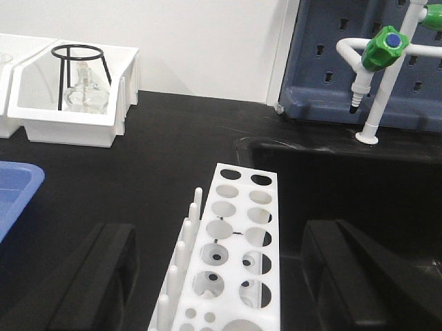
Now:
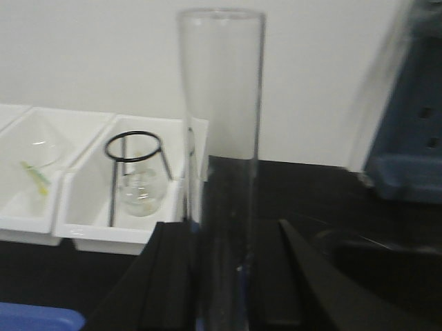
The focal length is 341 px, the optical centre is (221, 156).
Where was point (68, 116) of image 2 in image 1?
[14, 39]
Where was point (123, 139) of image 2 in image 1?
[68, 49]
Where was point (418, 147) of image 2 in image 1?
[318, 81]
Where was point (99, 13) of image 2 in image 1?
out of view
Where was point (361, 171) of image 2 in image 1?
[276, 104]
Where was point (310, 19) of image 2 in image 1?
out of view
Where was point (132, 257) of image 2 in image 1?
[78, 146]
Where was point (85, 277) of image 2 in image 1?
[35, 156]
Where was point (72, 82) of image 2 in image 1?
[19, 12]
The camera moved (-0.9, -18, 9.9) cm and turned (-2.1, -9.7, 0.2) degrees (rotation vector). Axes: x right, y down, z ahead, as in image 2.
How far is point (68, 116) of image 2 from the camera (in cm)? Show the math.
Same point in image 1: (14, 39)
Lens distortion: small
Without the rotation = (14, 39) rotated by (2.1, 9.7, -0.2) degrees = (84, 36)
Shift in y = 36 − 116 = -80 px
Pixels from centre = 36 − 156 = -120 px
Depth = (focal length × move down − pixels from centre × move ahead) ÷ shift = (341 × (-18) − (-120) × 9.9) ÷ (-80) = (-6138 − (-1188)) ÷ (-80) = -4950 ÷ (-80) = 61.9 cm
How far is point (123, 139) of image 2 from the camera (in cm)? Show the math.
Same point in image 1: (68, 49)
Lens distortion: small
Without the rotation = (68, 49) rotated by (2.1, 9.7, -0.2) degrees = (131, 42)
Shift in y = 42 − 139 = -97 px
Pixels from centre = 42 − 156 = -114 px
Depth = (focal length × move down − pixels from centre × move ahead) ÷ shift = (341 × (-18) − (-114) × 9.9) ÷ (-97) = (-6138 − (-1128.6)) ÷ (-97) = -5009.4 ÷ (-97) = 51.6 cm
